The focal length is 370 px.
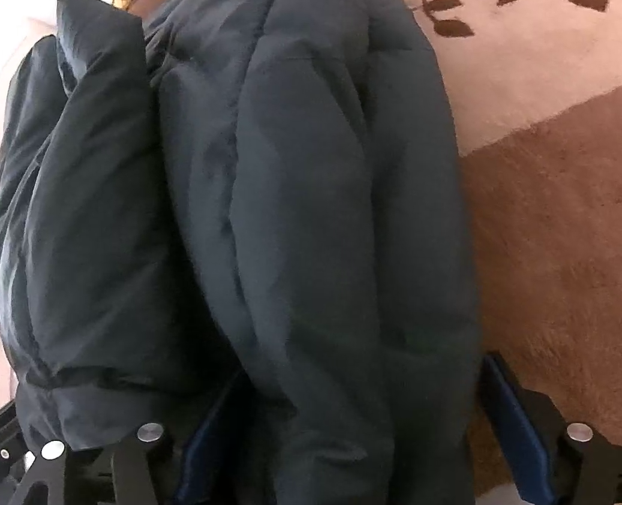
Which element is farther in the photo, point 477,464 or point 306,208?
point 477,464

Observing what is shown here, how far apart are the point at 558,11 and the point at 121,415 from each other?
0.220 m

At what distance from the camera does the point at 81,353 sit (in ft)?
0.290

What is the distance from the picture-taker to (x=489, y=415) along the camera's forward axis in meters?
0.092

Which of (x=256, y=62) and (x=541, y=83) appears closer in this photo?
(x=256, y=62)

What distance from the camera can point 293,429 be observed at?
3.14 inches

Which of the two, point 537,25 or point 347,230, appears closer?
point 347,230

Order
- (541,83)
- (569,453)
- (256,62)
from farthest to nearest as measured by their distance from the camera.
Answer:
(541,83), (256,62), (569,453)

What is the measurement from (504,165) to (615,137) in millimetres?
43

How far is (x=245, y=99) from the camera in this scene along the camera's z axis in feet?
0.276

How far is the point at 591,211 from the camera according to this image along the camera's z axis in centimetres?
9.1

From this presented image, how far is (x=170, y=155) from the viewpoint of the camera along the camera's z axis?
101 mm

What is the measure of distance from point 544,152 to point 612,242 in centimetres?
3.9

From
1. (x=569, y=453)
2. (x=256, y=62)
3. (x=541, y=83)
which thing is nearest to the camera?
(x=569, y=453)

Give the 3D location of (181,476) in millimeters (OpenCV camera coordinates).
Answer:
(-29, 46, 64)

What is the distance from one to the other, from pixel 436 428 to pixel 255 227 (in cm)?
6.6

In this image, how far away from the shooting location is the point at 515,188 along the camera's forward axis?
4.32 inches

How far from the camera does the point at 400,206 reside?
95 mm

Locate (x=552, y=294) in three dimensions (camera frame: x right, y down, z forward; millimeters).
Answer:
(74, 13, 96)

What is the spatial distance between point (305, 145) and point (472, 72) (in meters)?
0.099

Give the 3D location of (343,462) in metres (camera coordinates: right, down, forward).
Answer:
(0.006, 0.046, 0.072)

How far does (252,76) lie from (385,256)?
0.057 m

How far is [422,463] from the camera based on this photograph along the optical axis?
0.081 meters
